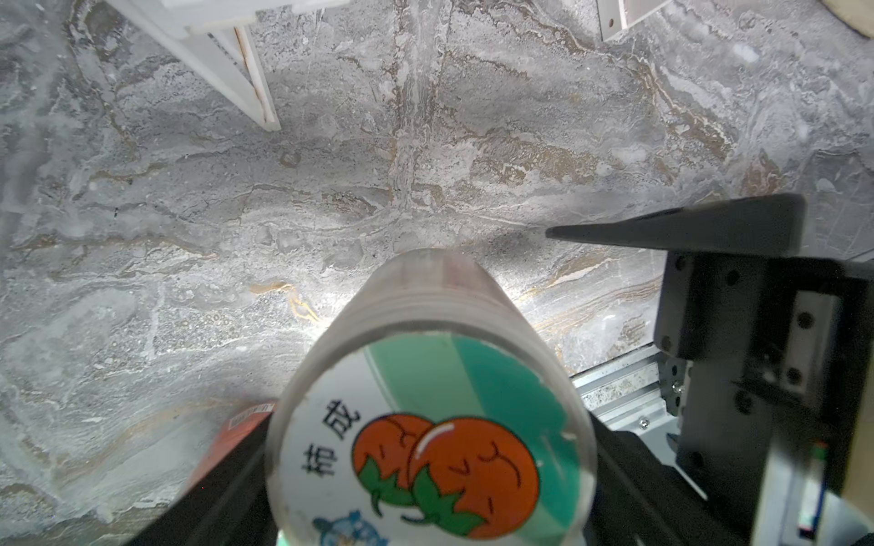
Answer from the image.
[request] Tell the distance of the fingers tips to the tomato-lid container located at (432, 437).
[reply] 3.7 centimeters.
